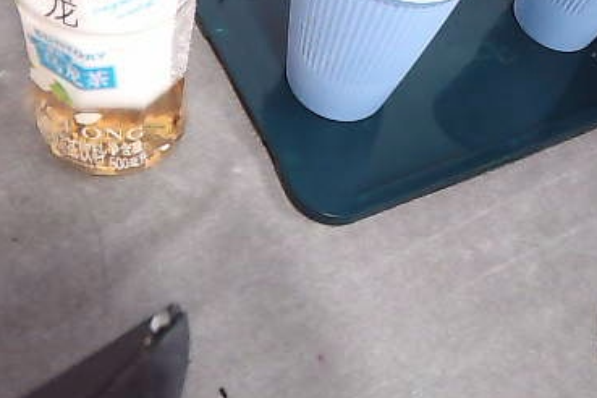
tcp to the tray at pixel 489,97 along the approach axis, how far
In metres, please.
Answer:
0.301
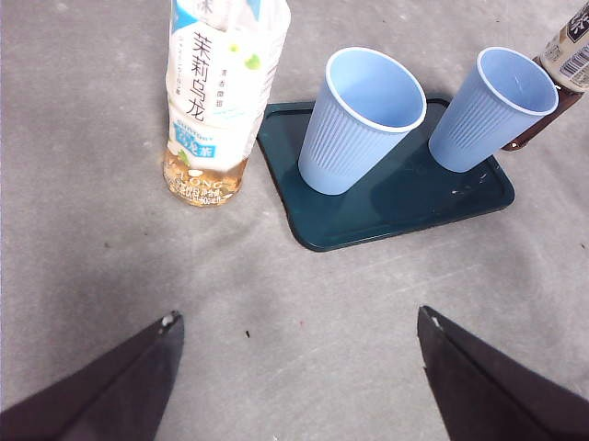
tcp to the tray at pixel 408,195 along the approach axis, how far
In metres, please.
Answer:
0.294
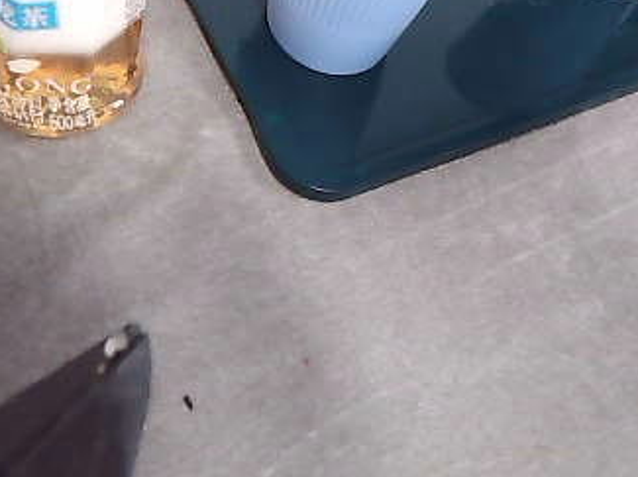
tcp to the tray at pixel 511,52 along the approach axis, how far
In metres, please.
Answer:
0.300
